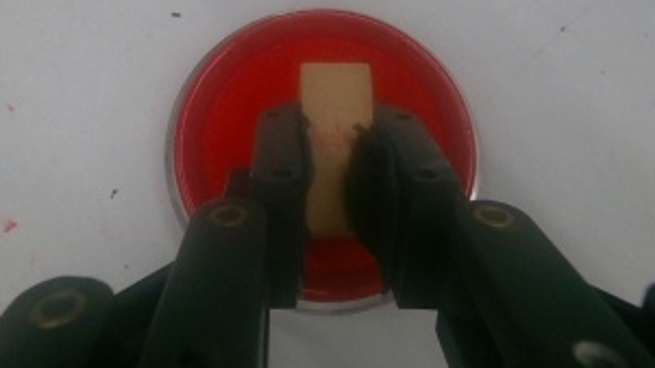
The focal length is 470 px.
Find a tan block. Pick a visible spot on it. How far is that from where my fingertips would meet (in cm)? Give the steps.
Where the fingertips would meet: at (332, 166), depth ≈ 11.2 cm
Tan block: at (336, 103), depth ≈ 9.7 cm
Forward = object depth - fingertip depth = 9.7 - 11.2 = -1.5 cm
Right of the fingertips ≈ 0.0 cm
Down from the fingertips ≈ -1.4 cm
Distance = sqrt(forward^2 + right^2 + down^2) = sqrt((-1.5)^2 + 0.0^2 + (-1.4)^2) = 2.1 cm
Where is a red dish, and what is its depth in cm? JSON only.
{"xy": [216, 120], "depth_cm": 12.2}
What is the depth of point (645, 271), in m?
0.125
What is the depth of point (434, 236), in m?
0.076
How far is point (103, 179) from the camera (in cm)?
12.9
